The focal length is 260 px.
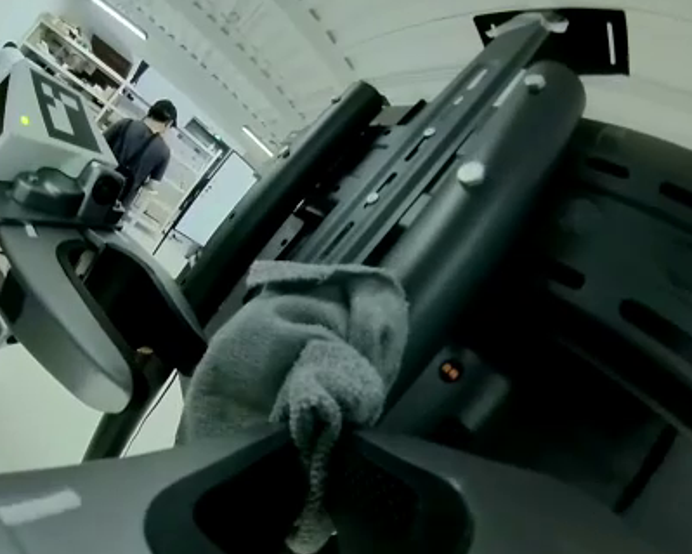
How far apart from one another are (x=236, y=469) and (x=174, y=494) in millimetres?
21

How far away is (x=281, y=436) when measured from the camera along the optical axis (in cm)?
8.3

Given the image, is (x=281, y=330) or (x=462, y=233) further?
(x=462, y=233)

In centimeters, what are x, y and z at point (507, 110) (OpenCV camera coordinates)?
(9.8, -10.0, 13.3)

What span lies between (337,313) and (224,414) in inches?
2.92

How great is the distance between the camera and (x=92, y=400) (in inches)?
2.71

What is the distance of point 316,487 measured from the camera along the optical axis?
0.090m

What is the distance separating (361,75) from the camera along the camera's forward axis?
6.740 ft

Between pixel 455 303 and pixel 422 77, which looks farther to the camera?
pixel 422 77

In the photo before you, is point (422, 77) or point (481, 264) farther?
point (422, 77)

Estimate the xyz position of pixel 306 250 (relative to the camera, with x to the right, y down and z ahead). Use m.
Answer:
(-0.036, -0.024, 0.239)

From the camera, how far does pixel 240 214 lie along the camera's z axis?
0.260 meters

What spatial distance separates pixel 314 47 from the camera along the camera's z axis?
1.802m

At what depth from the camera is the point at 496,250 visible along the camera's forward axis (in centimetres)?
11.4

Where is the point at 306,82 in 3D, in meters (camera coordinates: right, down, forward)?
(-0.405, -2.207, 2.590)

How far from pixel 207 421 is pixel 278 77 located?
377.6 cm

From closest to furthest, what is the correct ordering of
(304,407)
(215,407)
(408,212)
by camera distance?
1. (304,407)
2. (215,407)
3. (408,212)

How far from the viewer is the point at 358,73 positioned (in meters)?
2.062

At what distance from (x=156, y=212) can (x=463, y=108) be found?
16.830ft

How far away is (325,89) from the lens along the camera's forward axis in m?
2.522

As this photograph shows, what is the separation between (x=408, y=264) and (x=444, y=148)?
146 mm

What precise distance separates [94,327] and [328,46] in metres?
2.657

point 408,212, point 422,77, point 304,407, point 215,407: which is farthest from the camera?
point 422,77
